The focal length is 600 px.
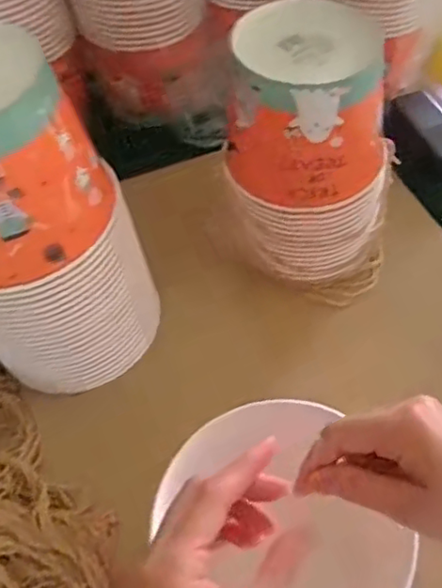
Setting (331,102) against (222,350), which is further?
(222,350)

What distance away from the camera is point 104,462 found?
615mm

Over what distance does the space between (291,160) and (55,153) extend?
22.0cm

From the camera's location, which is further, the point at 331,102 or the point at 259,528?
the point at 331,102

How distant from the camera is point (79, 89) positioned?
0.818 m

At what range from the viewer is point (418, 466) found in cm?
29.5

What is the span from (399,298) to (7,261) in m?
0.396

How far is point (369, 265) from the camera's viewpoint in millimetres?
650

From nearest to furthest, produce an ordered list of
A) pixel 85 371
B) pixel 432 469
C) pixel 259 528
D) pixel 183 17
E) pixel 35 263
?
pixel 432 469
pixel 259 528
pixel 35 263
pixel 85 371
pixel 183 17

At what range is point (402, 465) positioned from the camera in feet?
0.976

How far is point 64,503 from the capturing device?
54.1cm

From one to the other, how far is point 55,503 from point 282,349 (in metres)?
0.260

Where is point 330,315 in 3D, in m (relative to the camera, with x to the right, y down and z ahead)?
(0.121, 0.023, 0.649)

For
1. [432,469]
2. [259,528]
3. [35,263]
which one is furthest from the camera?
[35,263]

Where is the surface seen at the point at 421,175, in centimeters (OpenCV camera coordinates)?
(25.4, -15.0, 72.7)

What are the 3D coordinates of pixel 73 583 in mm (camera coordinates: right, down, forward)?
(-110, 223, 506)

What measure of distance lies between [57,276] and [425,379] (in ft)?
1.259

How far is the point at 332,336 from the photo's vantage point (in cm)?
65.0

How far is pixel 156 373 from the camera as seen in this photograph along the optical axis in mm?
642

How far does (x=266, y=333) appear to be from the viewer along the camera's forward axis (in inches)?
25.80

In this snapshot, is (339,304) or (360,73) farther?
(339,304)

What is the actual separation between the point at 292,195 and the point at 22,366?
292 mm

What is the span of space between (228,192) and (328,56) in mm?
184
